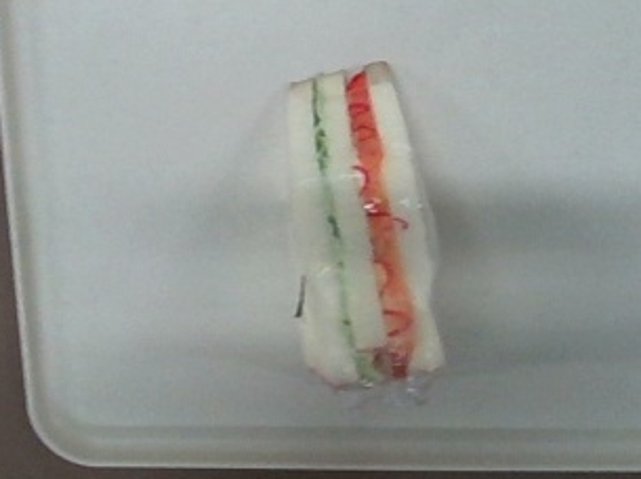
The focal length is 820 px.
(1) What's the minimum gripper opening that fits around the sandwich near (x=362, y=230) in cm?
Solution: 5.6 centimetres.
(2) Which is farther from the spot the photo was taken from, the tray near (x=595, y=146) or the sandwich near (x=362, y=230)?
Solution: The tray.
